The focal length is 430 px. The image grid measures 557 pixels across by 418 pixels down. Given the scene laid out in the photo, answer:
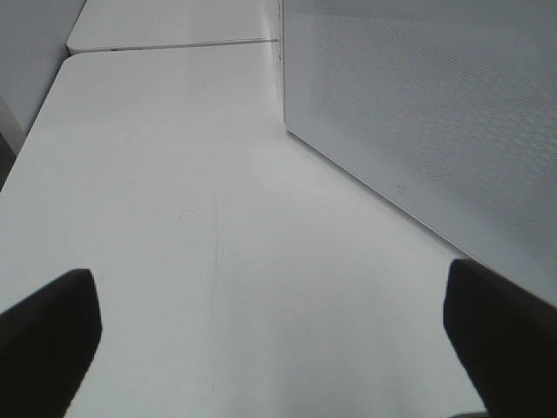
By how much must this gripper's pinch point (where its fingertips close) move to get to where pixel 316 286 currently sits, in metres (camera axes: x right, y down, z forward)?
(0.037, 0.058, 0.277)

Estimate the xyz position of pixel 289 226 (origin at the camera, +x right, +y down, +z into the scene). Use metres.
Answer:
(0.013, 0.038, 0.446)

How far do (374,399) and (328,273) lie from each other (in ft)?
0.374

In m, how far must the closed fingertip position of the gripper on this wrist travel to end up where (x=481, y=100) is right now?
0.259

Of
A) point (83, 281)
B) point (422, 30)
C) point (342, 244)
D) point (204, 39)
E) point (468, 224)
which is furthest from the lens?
point (204, 39)

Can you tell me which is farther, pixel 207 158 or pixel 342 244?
pixel 207 158

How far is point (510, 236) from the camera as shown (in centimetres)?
35.4

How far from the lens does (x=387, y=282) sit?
0.398 meters

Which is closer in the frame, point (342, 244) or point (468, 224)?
point (468, 224)

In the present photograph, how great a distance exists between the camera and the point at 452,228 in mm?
409

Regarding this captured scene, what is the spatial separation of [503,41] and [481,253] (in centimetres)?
19.5

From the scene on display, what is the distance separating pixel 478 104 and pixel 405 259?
16.4 cm

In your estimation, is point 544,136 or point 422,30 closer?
point 544,136

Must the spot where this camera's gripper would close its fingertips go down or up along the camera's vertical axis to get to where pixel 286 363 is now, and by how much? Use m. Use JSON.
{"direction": "down", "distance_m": 0.110}

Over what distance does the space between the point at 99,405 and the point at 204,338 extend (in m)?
0.092

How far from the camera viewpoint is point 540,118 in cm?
28.4

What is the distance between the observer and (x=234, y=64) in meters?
0.651

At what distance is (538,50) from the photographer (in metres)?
0.263

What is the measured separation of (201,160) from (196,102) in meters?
0.117

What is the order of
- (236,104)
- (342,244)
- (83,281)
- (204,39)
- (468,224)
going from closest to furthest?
(83,281), (468,224), (342,244), (236,104), (204,39)

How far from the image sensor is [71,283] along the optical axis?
0.106m

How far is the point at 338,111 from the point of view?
1.452ft

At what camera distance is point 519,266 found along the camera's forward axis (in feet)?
1.197

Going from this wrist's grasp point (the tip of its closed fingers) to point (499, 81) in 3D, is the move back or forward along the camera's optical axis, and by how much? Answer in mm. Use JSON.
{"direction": "forward", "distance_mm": 172}

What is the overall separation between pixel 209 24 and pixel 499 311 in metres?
0.725

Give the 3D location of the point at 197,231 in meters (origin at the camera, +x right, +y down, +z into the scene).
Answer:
(-0.083, 0.043, 0.448)

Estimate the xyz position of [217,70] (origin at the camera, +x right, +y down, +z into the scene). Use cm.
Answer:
(-8.9, -17.7, 64.1)
